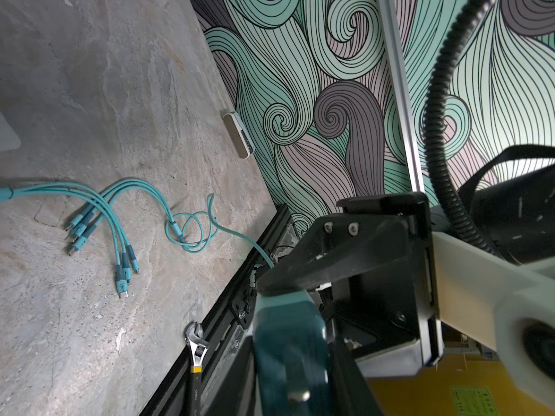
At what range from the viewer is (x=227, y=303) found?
455 mm

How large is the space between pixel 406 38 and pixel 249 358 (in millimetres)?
675

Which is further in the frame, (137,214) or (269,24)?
(269,24)

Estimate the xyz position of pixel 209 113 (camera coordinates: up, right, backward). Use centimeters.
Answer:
(19.9, -15.1, -54.2)

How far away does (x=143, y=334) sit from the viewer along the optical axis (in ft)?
1.025

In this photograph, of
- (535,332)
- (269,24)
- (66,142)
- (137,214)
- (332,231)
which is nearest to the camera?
(535,332)

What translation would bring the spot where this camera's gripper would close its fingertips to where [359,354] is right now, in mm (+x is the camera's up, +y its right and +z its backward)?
(-19, 38, -26)

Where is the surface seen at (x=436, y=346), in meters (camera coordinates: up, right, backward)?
(-0.078, 0.096, -0.133)

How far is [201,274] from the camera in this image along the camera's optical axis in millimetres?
416

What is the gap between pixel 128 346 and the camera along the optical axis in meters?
0.293

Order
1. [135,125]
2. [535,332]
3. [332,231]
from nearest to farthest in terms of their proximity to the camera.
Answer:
[535,332], [332,231], [135,125]

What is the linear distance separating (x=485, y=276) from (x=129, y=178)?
0.396 metres

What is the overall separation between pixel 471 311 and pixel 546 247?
0.247 ft

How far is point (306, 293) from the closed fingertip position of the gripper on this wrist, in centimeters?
2.1

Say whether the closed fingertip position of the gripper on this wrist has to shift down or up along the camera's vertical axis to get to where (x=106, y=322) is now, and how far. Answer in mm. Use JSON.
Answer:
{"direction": "down", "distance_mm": 72}

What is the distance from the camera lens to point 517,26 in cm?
45.8

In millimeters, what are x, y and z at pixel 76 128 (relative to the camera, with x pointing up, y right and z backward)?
(91, -244, -303)

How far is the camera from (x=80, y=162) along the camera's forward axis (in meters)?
0.298

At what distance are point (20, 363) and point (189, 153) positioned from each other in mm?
334

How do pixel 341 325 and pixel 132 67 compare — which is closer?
pixel 341 325

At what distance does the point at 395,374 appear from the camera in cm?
12.0

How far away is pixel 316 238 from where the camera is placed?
151 millimetres

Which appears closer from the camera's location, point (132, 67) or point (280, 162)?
point (132, 67)

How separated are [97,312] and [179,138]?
287mm

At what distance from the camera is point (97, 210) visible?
298 millimetres

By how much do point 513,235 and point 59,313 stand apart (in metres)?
0.397

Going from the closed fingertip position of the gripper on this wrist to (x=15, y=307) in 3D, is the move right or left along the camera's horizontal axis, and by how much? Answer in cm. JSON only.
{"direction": "left", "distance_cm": 24.3}
